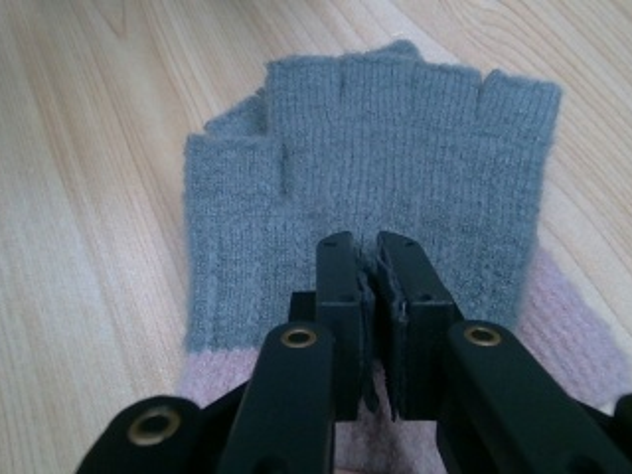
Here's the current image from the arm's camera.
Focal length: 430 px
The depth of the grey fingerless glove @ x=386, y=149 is 12.0 centimeters.
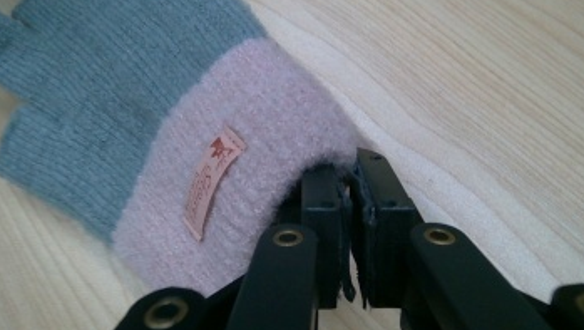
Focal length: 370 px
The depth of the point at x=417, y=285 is 6.6 centimeters.
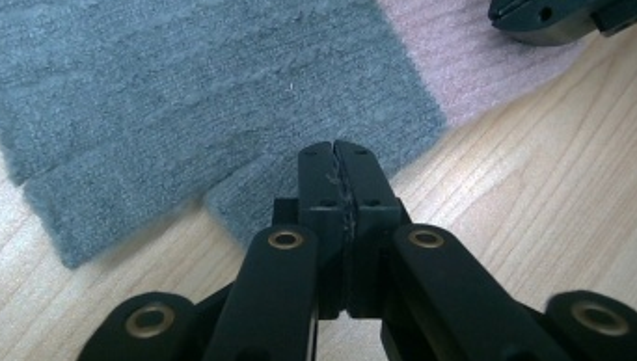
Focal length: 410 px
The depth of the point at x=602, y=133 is 13.3 centimeters.
